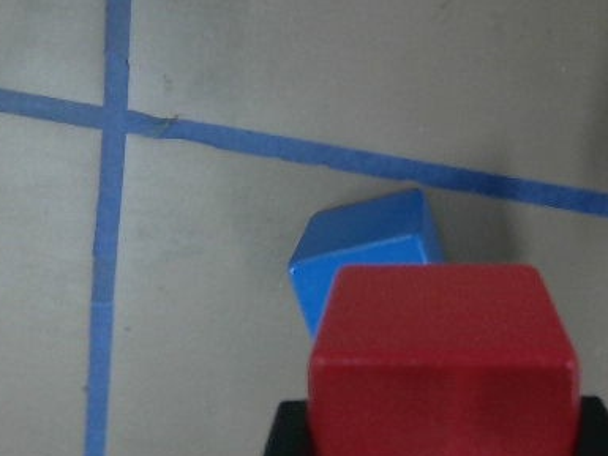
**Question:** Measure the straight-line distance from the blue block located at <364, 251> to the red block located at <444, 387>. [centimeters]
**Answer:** 12.6

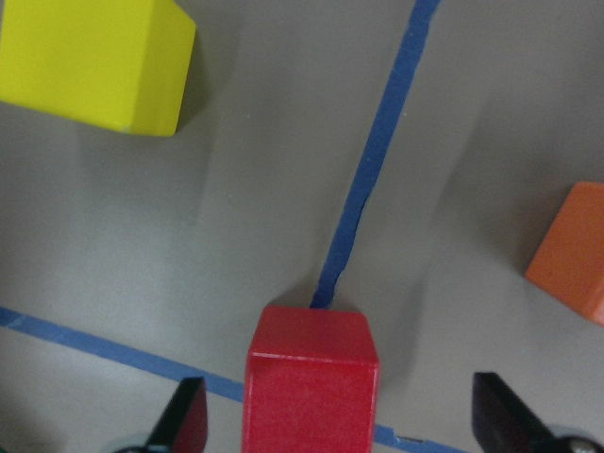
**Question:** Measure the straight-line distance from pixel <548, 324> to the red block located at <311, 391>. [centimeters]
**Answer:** 11.9

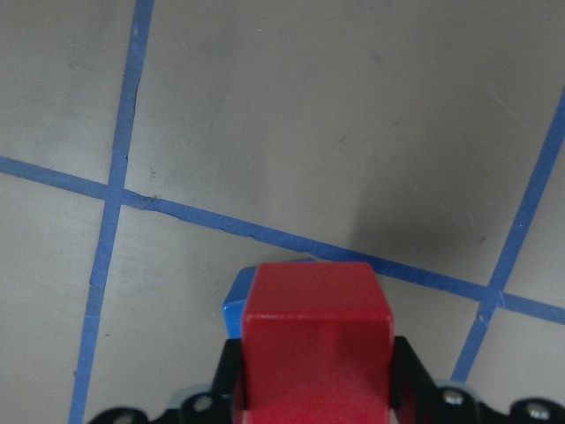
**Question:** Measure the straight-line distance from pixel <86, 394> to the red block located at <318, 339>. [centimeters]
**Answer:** 22.7

